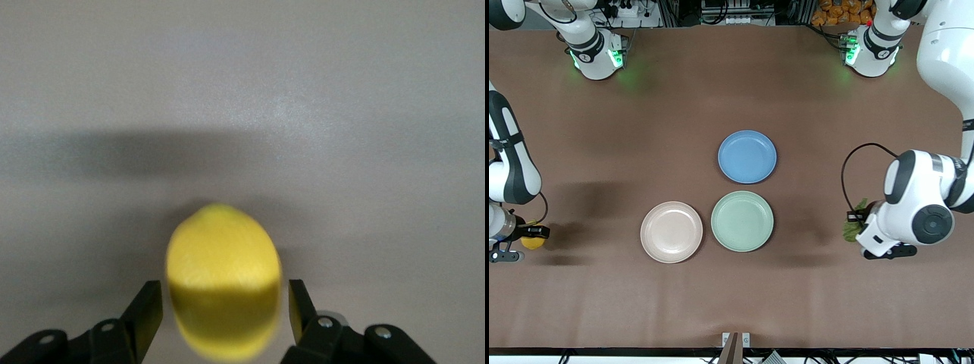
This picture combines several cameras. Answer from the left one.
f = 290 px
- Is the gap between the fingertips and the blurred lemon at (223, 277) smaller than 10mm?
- no
